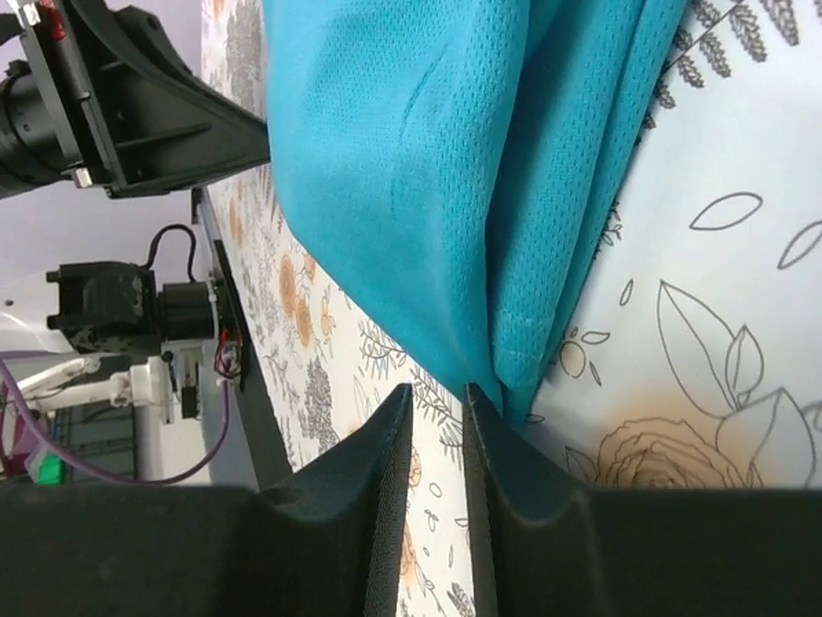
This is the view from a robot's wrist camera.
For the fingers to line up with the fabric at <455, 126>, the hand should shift 0.4 cm right.
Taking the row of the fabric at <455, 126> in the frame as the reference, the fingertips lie below it.
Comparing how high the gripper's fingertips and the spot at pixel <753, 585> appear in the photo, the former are higher.
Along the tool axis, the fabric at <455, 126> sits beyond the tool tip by 1.7 cm.
